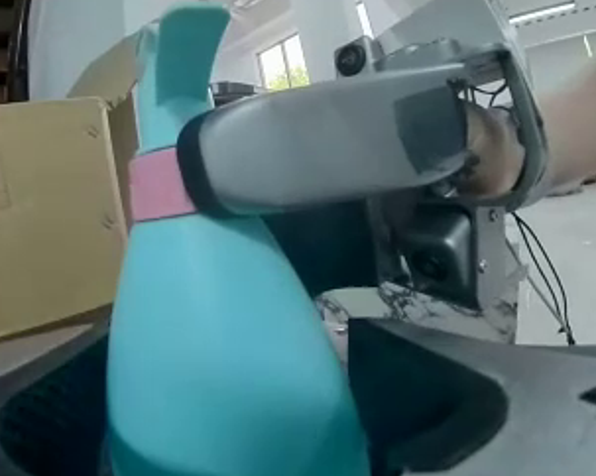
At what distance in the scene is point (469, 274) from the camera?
5.02 inches

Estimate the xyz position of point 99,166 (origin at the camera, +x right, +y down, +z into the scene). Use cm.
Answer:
(-24.6, -8.4, 30.8)

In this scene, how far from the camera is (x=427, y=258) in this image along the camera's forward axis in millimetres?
135

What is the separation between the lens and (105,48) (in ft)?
1.947

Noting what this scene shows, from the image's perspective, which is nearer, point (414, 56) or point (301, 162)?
point (301, 162)

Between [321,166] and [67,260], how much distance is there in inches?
14.63

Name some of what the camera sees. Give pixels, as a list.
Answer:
- teal bottle [225, 471]

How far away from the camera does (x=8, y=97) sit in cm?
116.7

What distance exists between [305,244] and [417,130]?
8.1cm

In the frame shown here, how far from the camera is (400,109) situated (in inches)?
2.65

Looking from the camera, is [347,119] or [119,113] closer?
[347,119]

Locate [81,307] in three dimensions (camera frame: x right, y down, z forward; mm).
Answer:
(-275, 104, 326)

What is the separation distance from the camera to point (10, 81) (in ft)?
3.619

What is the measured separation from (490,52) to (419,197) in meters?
0.071

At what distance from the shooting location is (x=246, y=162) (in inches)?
2.32

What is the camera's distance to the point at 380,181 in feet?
0.227

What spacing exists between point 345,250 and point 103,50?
0.888m

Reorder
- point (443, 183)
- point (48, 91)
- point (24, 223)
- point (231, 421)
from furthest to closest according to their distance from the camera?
point (48, 91), point (24, 223), point (443, 183), point (231, 421)
